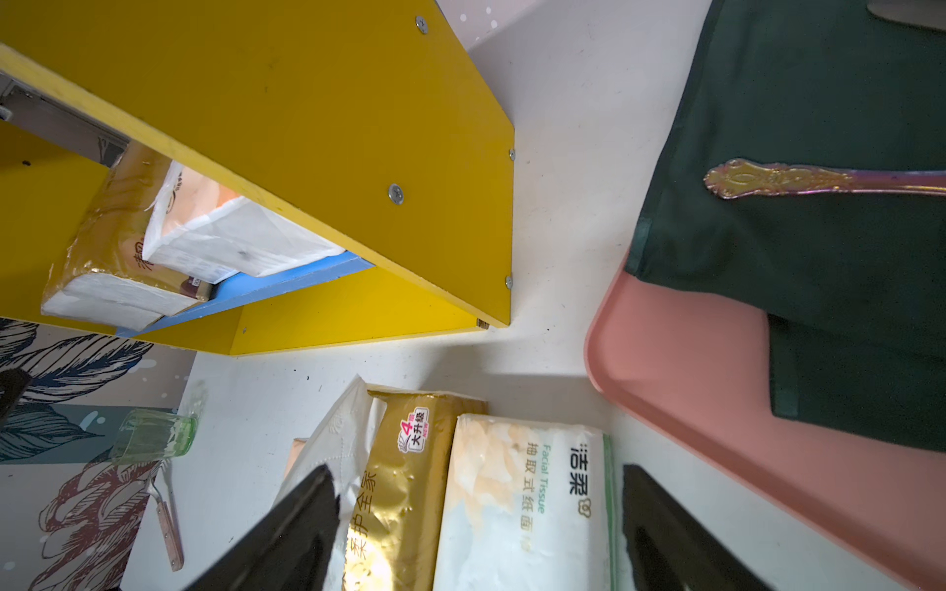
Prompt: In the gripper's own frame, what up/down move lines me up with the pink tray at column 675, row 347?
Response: Down by 3.1cm.

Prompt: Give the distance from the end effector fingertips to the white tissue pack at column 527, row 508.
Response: Approximately 9.6cm.

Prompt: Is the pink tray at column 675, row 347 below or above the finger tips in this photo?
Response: Above.

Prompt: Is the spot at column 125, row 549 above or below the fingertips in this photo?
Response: Below.

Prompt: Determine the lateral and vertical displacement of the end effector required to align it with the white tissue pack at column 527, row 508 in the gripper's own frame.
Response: Right by 2.7cm and down by 8.1cm.

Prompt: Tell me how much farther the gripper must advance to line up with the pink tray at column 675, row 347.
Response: Approximately 10.6cm.

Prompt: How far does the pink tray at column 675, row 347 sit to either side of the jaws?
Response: Right by 12.2cm.

